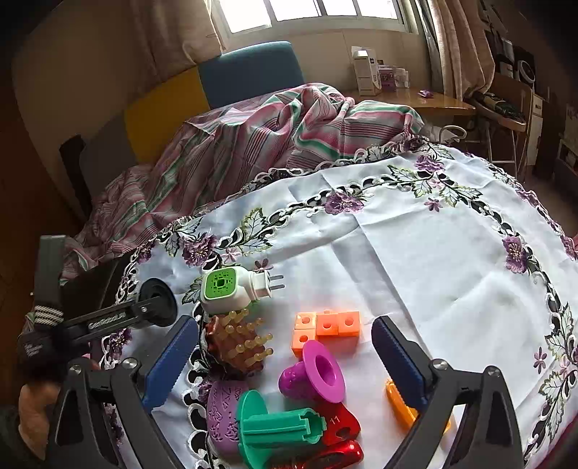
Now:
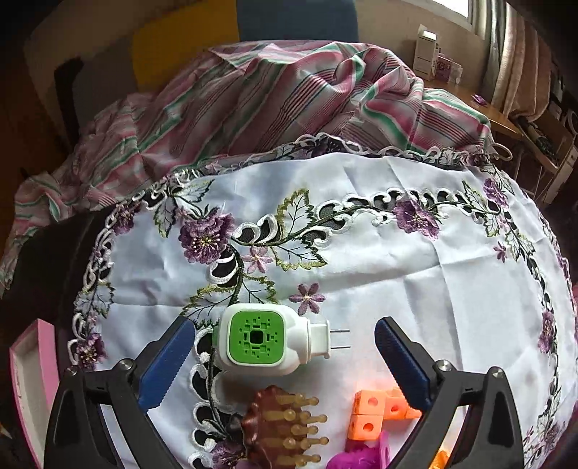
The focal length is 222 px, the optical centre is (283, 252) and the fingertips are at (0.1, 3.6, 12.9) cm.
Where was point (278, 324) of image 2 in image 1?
[232, 274]
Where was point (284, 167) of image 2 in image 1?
[247, 198]
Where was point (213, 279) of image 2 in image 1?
[203, 271]
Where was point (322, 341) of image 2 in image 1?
[261, 282]
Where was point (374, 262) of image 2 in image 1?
[306, 237]
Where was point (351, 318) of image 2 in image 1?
[292, 274]
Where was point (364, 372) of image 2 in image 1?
[305, 307]
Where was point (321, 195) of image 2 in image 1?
[271, 208]
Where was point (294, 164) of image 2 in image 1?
[253, 194]
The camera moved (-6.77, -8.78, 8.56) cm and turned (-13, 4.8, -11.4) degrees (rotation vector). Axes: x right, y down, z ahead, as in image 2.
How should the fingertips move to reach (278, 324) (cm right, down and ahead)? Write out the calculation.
Match in image 1: (232, 274)
Lens distortion: small
With the camera's turn undone = (232, 274) rotated by (13, -4.8, 11.4) degrees = (213, 211)
Shift in y = 211 - 324 = -113 px
Pixels from centre = 211 - 252 = -41 px
Depth = (focal length × move down - pixels from centre × move ahead) / shift = (222 × (-8.78) - (-41) × 8.56) / (-113) = (-1949.16 - (-350.96)) / (-113) = -1598.2 / (-113) = 14.1 cm
Right of the camera ≈ -0.4 cm
Down from the camera ≈ 4.8 cm
From the fingertips = (right, down, depth) - fingertips = (-0.4, 4.8, 14.1) - (0.1, 3.6, 12.9) = (-0.5, 1.2, 1.2) cm
Would closing now pinch that exact spot? maybe
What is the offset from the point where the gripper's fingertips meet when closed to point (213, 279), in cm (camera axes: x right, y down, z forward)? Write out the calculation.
Match in image 1: (203, 271)
Lens distortion: small
With the camera's turn undone = (203, 271) rotated by (13, -4.8, 11.4) degrees = (183, 201)
Shift in y = 201 - 279 = -78 px
Pixels from centre = 201 - 252 = -51 px
Depth = (focal length × move down - pixels from centre × move ahead) / shift = (222 × (-8.78) - (-51) × 8.56) / (-78) = (-1949.16 - (-436.56)) / (-78) = -1512.6 / (-78) = 19.4 cm
Right of the camera ≈ -6.4 cm
Down from the camera ≈ 2.4 cm
From the fingertips = (right, down, depth) - fingertips = (-6.4, 2.4, 19.4) - (0.1, 3.6, 12.9) = (-6.5, -1.2, 6.5) cm
Would closing now pinch that exact spot? no
